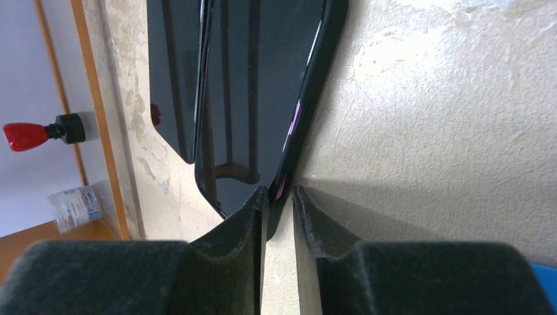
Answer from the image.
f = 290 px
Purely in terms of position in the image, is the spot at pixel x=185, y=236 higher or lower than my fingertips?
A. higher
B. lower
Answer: B
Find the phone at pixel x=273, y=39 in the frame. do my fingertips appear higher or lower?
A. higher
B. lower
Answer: B
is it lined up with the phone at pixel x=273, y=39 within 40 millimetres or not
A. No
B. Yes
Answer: A
